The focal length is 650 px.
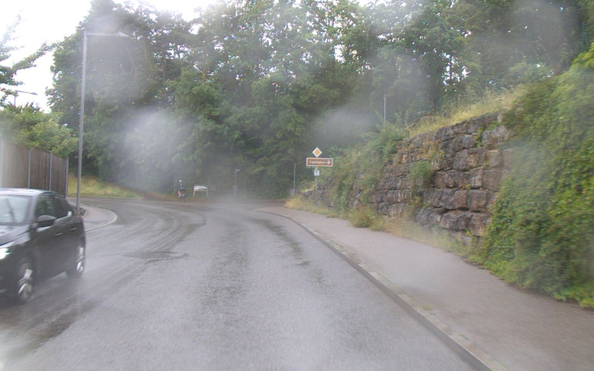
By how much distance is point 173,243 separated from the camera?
58.7ft

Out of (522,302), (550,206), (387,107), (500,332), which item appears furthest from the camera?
(387,107)

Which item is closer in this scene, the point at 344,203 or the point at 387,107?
the point at 344,203

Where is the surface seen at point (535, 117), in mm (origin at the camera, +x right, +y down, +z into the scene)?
(4264, -1161, 11690)

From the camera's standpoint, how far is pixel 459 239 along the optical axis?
14173 millimetres

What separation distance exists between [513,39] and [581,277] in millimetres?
17703

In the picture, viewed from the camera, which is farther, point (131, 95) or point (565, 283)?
point (131, 95)

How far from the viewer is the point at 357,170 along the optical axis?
102ft

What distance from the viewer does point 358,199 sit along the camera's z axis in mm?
29468

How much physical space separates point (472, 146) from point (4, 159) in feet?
51.7

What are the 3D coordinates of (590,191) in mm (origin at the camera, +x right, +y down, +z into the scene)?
(4035, 78, 9020)

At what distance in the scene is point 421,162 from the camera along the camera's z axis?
59.6 ft

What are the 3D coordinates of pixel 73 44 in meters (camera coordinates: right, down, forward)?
(-25.80, -15.54, 75.03)

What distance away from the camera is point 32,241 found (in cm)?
857

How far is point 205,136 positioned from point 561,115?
54.6 meters

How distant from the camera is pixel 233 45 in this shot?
189 ft

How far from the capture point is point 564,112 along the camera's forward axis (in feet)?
33.8

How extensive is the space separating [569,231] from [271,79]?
46068 millimetres

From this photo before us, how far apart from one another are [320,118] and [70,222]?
148 ft

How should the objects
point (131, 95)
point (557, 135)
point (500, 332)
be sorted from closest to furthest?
point (500, 332), point (557, 135), point (131, 95)

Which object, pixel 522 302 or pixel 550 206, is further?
pixel 550 206

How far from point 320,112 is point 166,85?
53.7 feet

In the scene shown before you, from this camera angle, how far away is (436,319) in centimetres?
728
